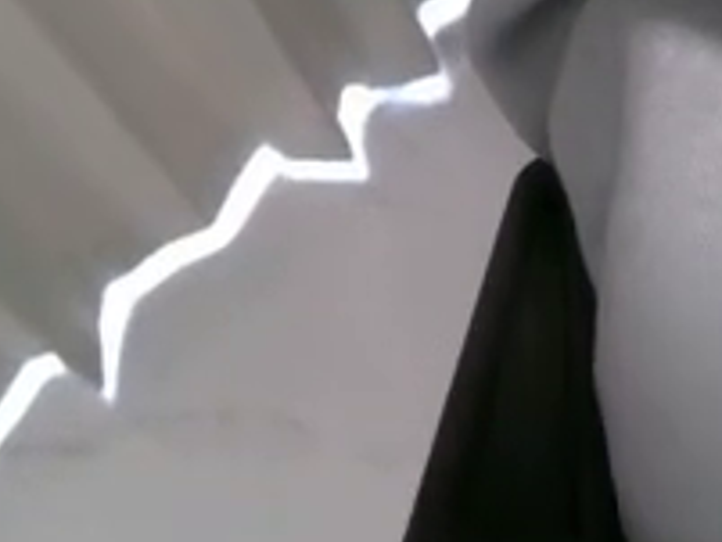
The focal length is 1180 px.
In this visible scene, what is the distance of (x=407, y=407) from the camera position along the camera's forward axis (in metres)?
1.312

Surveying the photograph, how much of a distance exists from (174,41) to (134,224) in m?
0.242

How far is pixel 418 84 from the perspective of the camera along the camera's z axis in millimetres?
1547

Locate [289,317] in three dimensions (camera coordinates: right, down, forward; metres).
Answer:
(-0.079, 0.055, 1.427)

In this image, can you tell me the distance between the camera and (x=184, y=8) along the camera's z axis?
1323 millimetres

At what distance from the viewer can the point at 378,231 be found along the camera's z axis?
144.5 centimetres

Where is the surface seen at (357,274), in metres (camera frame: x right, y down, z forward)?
(0.002, 0.003, 1.425)

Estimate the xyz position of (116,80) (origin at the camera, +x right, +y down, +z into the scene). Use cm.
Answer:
(-26.4, -21.2, 132.6)

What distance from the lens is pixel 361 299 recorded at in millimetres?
1405

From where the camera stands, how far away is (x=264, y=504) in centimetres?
131.6

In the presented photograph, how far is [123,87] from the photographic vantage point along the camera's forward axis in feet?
4.390

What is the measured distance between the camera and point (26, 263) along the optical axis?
1385mm

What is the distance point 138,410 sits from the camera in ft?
4.698
